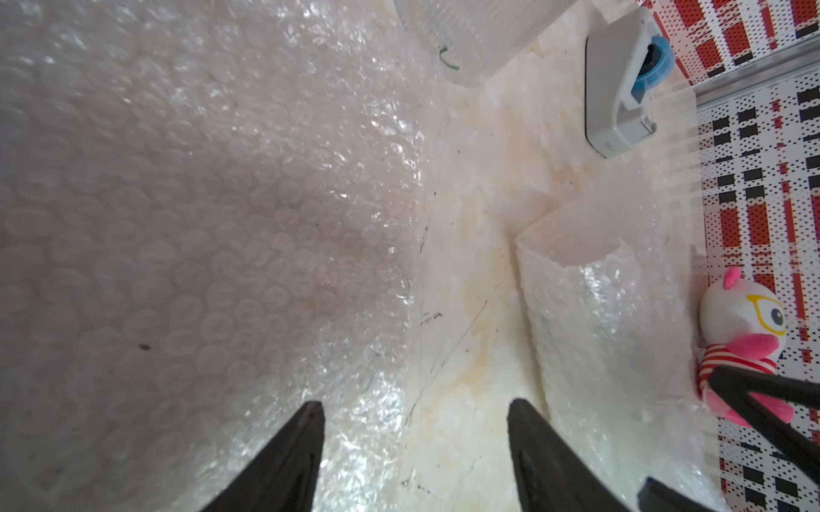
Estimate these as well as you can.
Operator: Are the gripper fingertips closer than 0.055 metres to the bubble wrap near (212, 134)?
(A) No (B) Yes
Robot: (A) No
